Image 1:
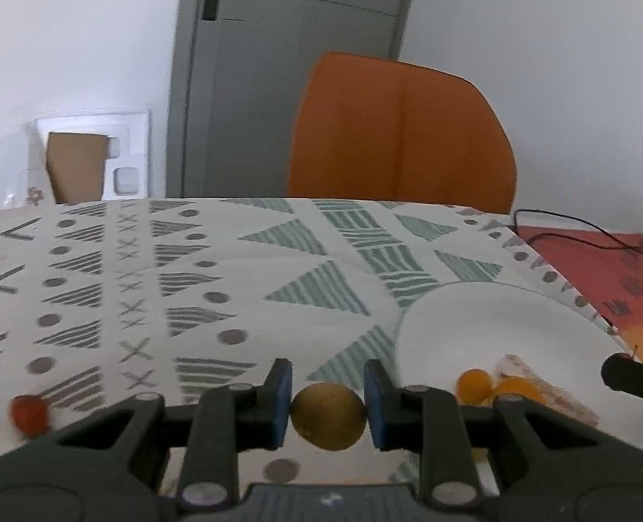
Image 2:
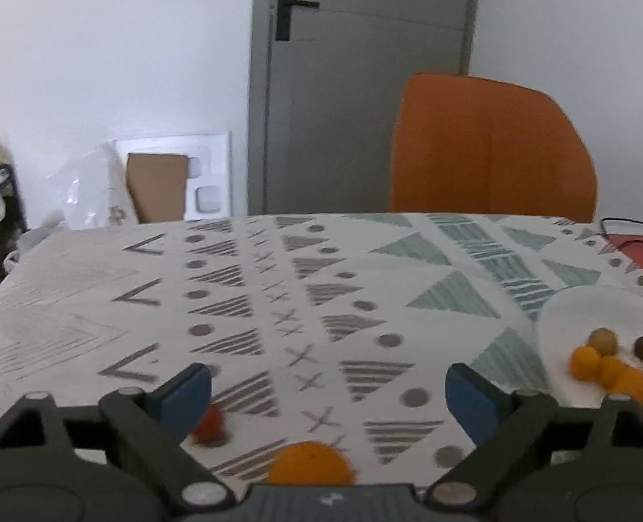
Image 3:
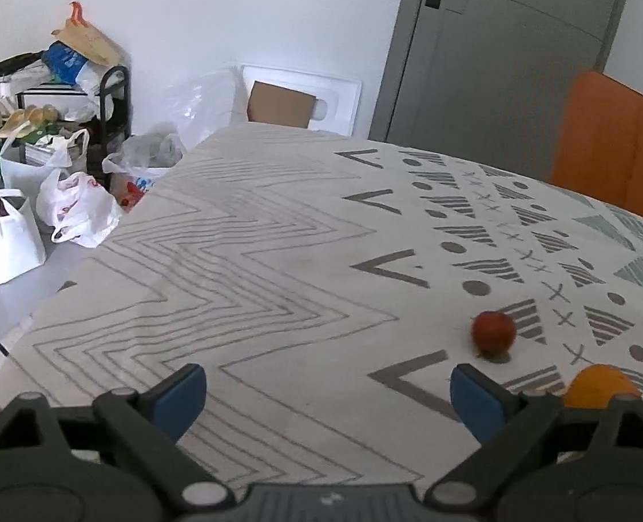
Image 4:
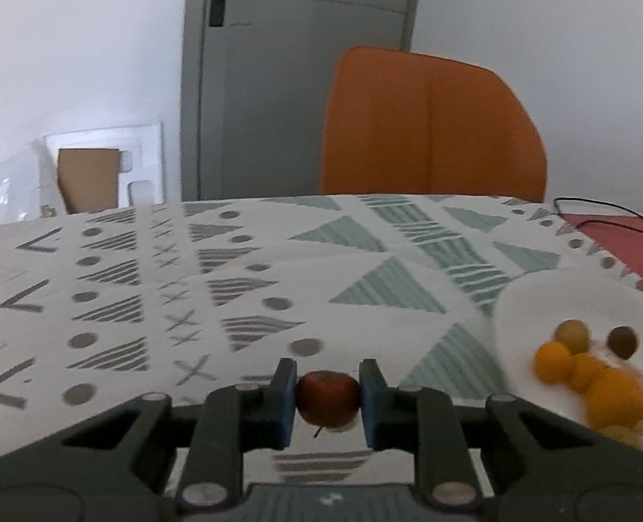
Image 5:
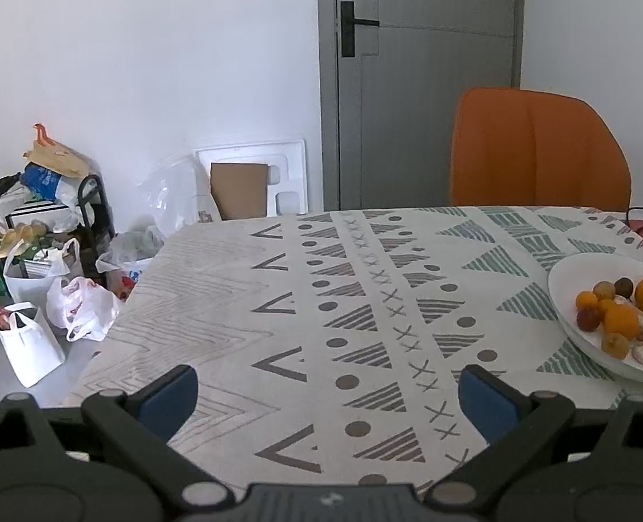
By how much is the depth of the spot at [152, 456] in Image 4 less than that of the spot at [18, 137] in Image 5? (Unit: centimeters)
146.7 cm
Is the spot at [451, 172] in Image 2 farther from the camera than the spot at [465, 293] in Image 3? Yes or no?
yes
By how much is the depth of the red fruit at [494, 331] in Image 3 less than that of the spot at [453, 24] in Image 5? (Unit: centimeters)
128.8 cm
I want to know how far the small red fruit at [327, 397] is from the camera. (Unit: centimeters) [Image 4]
approx. 11.9 cm
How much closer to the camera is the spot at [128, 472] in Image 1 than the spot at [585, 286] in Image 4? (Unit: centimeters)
20.9 cm
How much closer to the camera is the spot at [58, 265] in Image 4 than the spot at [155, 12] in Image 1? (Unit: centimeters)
92.7 cm
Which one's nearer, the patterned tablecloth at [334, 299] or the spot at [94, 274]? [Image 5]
the patterned tablecloth at [334, 299]
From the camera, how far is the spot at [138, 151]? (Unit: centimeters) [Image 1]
approx. 143.3 cm
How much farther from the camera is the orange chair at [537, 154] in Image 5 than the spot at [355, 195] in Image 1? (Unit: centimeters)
13.1 cm
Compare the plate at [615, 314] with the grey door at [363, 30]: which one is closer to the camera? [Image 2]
the plate
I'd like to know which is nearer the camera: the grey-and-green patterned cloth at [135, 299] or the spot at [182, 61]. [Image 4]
the grey-and-green patterned cloth at [135, 299]
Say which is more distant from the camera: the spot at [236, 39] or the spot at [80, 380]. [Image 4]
the spot at [236, 39]
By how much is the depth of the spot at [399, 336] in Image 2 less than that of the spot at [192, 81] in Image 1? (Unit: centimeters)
109.1 cm
